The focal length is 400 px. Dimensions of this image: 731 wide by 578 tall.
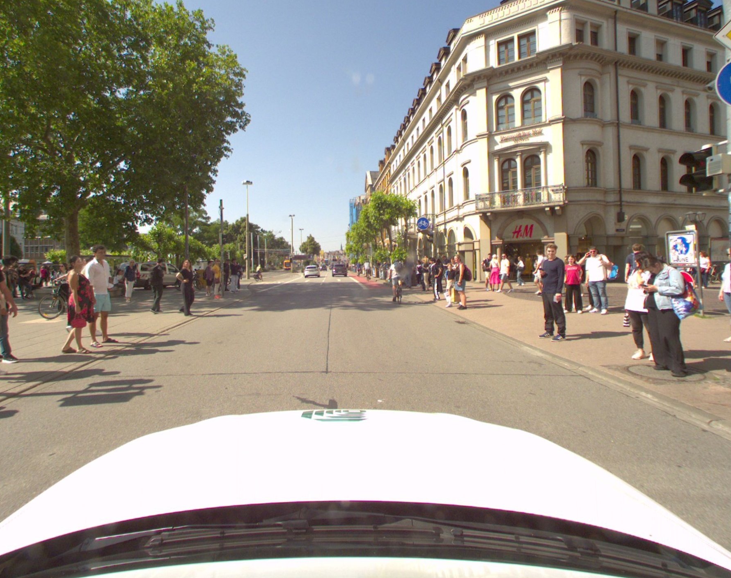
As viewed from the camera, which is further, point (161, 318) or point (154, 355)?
point (161, 318)

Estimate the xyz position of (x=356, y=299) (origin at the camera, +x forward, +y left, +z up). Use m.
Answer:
(17.12, 0.49, -0.40)

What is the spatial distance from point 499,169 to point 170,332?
72.1 ft

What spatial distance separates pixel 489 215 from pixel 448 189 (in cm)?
726

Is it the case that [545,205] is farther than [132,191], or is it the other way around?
[545,205]

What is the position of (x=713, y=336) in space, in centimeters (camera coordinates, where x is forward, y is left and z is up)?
(806, -633, -82)

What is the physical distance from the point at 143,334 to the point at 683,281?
971 centimetres

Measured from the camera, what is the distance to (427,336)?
28.5ft

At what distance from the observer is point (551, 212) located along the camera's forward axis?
22983 mm

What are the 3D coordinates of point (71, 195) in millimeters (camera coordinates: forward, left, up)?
(16049, 12928, 4025)

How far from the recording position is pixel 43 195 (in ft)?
53.3

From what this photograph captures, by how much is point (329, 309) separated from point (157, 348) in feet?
21.3

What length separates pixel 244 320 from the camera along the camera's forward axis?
10.7m

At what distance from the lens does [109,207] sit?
18899 millimetres

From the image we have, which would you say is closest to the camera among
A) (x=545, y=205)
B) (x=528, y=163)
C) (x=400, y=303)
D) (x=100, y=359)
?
(x=100, y=359)

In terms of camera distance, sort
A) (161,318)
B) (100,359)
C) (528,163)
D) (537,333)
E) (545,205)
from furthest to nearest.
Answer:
(528,163) → (545,205) → (161,318) → (537,333) → (100,359)

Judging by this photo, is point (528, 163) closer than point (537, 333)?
No

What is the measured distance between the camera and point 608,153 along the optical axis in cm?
2419

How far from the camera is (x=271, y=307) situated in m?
13.7

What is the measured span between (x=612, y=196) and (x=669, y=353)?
820 inches

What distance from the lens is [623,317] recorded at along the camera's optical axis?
266 inches

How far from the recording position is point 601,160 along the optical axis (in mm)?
23742

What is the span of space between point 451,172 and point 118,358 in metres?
27.0
